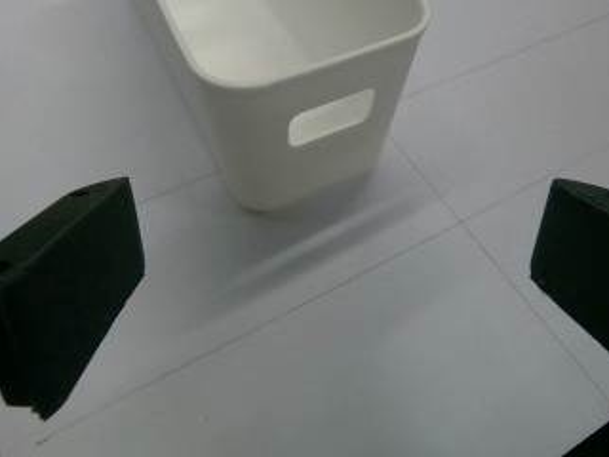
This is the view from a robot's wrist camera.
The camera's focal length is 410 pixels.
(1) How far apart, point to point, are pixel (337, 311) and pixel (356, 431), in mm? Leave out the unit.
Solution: 52
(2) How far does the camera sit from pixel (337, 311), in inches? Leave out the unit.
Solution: 7.8
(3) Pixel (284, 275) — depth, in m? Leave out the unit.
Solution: 0.207
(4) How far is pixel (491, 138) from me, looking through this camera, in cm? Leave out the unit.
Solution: 25.2
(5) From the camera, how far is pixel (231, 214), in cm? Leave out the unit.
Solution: 22.4
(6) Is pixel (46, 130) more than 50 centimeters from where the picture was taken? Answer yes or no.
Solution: No.
